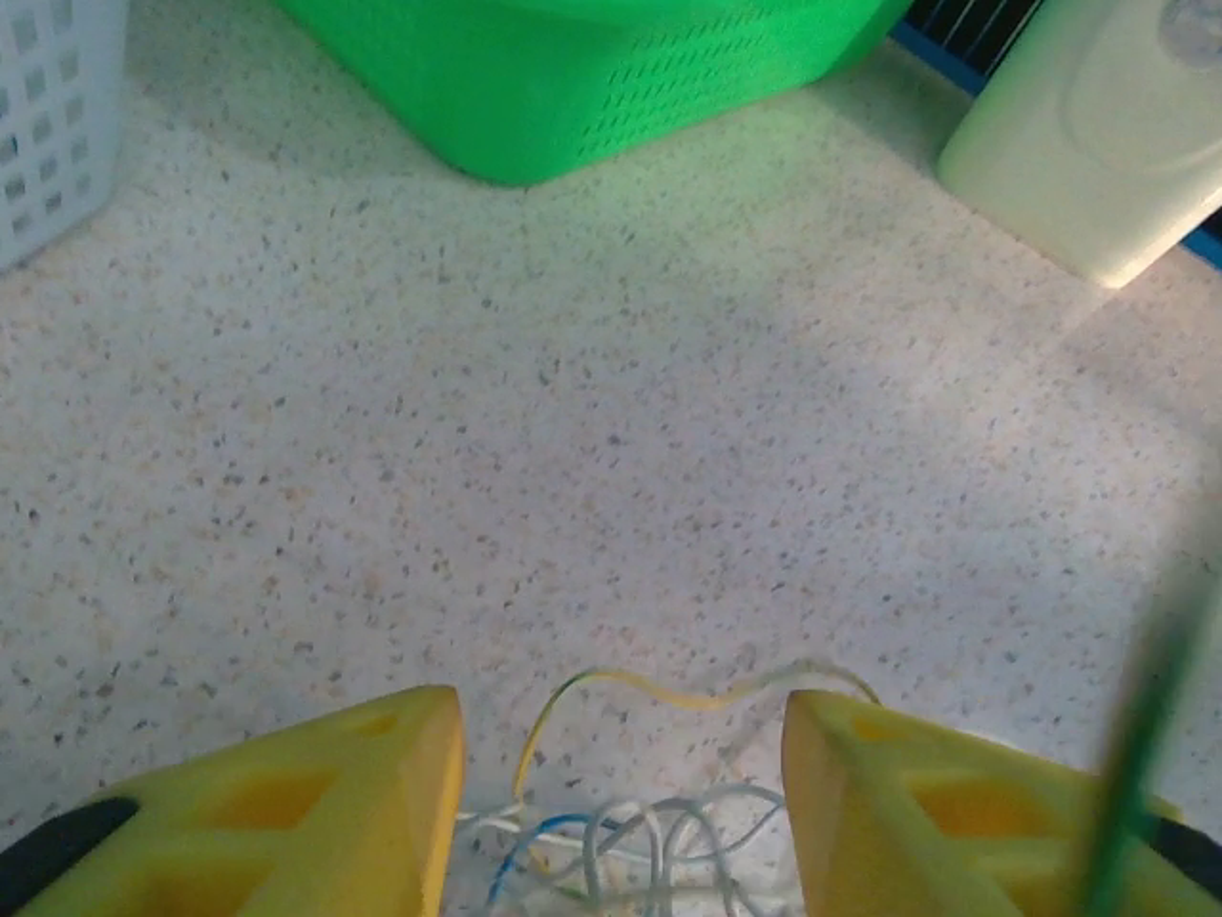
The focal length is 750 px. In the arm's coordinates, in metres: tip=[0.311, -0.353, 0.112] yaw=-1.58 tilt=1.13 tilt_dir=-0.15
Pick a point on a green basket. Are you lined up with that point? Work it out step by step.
Green basket: pixel (524, 90)
Spot straight below the gripper: (500, 851)
Gap right in the image ≈ -0.025 m (measured in the arm's xy plane; from this camera angle, the point appears right of the landing spot)
Gap up in the image ≈ 0.211 m
Image right, in the arm's axes = (cos(yaw), sin(yaw)) = (cos(-1.58), sin(-1.58)) = (-0.009, -1.000)
Image up, in the arm's axes = (-sin(yaw), cos(yaw)) = (1.000, -0.009)
Move = gap right × image right + gap up × image up = -0.025 × (-0.009, -1.000) + 0.211 × (1.000, -0.009) = (0.211, 0.023) m
New position = tip + move = (0.311, -0.353) + (0.211, 0.023) = (0.522, -0.330) m
Length of the move = √(0.211² + 0.023²) = 0.212 m
Lined up (within 0.02 m)? 0.212 ≥ 0.02, so no
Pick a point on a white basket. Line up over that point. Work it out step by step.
White basket: pixel (62, 46)
Spot straight below the gripper: (500, 851)
Gap right in the image ≈ -0.131 m
Gap up in the image ≈ 0.151 m
Image right, in the arm's axes = (cos(yaw), sin(yaw)) = (cos(-1.58), sin(-1.58)) = (-0.009, -1.000)
Image up, in the arm's axes = (-sin(yaw), cos(yaw)) = (1.000, -0.009)
Move = gap right × image right + gap up × image up = -0.131 × (-0.009, -1.000) + 0.151 × (1.000, -0.009) = (0.152, 0.130) m
New position = tip + move = (0.311, -0.353) + (0.152, 0.130) = (0.463, -0.223) m
Length of the move = √(0.152² + 0.130²) = 0.200 m
Lined up to begin with (within 0.02 m)? 0.200 ≥ 0.02, so no
